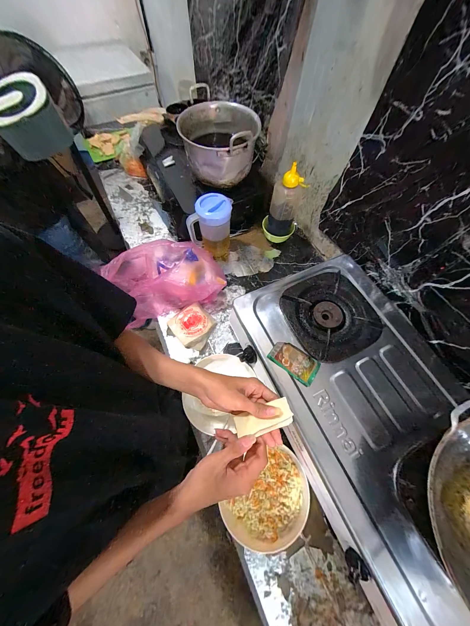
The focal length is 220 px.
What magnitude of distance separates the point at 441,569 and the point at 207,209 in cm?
82.8

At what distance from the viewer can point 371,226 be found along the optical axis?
55.0 centimetres

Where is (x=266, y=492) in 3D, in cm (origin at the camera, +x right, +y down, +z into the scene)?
(6.9, 39.4, 47.3)

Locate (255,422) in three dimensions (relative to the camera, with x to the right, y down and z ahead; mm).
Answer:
(33, 173, 342)

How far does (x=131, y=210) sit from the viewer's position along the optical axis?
80.9 cm

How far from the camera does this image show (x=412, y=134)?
401 millimetres

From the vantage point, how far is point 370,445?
420 mm

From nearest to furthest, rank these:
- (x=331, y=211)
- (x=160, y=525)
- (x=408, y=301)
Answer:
1. (x=160, y=525)
2. (x=408, y=301)
3. (x=331, y=211)

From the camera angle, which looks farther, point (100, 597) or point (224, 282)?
point (100, 597)

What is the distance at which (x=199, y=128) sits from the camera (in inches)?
26.99

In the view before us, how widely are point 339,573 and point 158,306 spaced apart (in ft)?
2.374

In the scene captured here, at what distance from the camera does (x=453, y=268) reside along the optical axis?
0.430 metres

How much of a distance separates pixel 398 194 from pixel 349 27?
31.7 cm

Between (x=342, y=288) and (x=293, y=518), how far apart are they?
52.6cm

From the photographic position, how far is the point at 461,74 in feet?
1.054

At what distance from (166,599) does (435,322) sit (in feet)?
4.863

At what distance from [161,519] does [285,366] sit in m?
0.327

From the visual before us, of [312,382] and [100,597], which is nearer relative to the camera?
[312,382]

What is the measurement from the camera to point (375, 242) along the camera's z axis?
0.555 metres

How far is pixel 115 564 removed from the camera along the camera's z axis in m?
0.273

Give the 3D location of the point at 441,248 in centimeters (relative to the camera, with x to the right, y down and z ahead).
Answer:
(41.5, -13.1, 43.4)

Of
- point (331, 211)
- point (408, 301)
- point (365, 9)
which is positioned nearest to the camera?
point (365, 9)

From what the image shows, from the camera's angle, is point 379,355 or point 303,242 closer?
point 379,355
